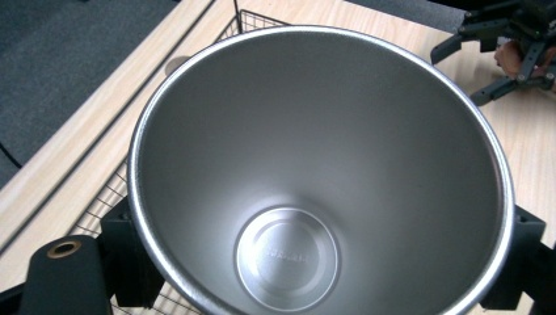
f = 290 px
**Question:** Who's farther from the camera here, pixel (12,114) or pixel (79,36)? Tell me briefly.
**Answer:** Pixel (79,36) is farther.

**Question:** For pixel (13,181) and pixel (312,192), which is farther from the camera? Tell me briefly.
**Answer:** Pixel (13,181), by depth.

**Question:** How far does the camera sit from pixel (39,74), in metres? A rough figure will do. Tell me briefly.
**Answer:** Roughly 1.3 meters.

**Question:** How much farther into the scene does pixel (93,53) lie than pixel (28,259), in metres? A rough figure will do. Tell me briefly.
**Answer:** Estimated 1.1 meters.

